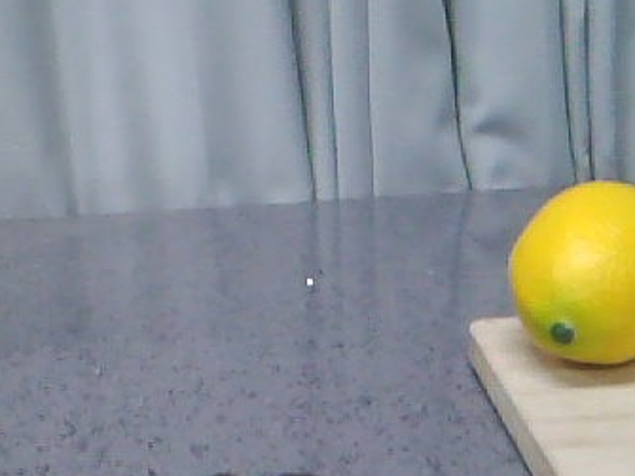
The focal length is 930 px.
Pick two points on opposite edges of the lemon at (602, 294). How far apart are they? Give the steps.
True size ≈ 7.5 cm
Edges: (602, 181), (602, 365)
Apparent size = 365 - 181 = 184 px
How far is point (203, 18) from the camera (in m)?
0.700
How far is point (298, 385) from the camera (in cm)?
41.2
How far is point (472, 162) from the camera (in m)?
0.740
